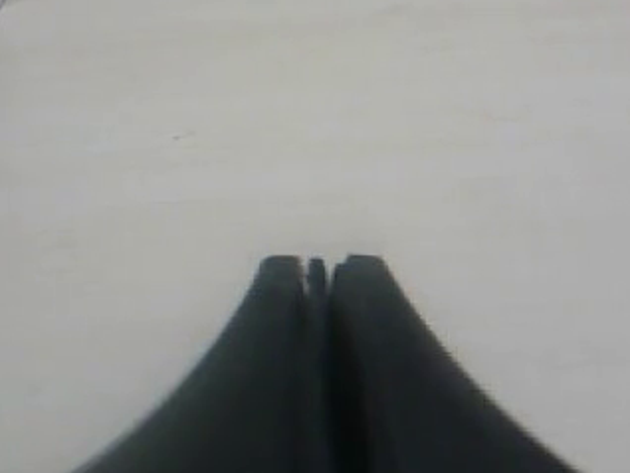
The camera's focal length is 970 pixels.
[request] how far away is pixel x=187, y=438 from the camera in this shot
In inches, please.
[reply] ~3.0in
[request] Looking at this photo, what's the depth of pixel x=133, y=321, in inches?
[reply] ~15.6in
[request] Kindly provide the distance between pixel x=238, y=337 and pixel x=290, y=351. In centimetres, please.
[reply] ~0.5cm
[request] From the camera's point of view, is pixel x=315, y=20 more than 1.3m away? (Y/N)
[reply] N
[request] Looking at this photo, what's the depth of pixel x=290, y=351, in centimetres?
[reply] ~9.5cm
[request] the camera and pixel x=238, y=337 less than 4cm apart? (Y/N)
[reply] N
